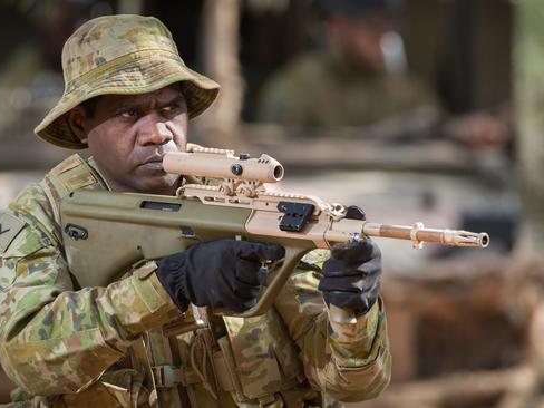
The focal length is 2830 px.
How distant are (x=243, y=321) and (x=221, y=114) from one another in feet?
36.5

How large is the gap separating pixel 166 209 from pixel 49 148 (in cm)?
1224

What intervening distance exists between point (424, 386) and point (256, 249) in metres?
11.5

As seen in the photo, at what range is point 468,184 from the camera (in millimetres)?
19964

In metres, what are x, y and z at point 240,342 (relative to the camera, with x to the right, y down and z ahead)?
(-0.08, 0.37, 7.53)

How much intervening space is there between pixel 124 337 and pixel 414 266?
429 inches

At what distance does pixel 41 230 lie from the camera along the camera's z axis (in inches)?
287

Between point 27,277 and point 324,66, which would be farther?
point 324,66

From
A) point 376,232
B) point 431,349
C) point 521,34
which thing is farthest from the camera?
point 521,34

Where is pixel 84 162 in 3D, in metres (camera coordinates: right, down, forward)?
(-0.51, -0.11, 7.63)

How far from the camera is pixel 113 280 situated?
726cm

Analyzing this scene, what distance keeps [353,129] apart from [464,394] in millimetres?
2461

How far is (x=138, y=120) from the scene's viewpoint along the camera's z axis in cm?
727

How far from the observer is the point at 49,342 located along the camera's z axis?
6768mm

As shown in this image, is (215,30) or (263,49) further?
(263,49)

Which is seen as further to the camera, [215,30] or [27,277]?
[215,30]

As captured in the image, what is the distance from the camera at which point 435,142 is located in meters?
20.1

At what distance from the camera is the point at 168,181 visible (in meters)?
7.38

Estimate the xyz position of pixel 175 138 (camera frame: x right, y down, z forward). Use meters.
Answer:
(-0.25, -0.17, 7.31)

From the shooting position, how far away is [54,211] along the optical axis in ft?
24.4

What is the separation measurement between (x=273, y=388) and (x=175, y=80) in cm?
94

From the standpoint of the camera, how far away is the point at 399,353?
17716 mm

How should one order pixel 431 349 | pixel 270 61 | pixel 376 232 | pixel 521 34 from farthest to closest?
pixel 521 34, pixel 270 61, pixel 431 349, pixel 376 232
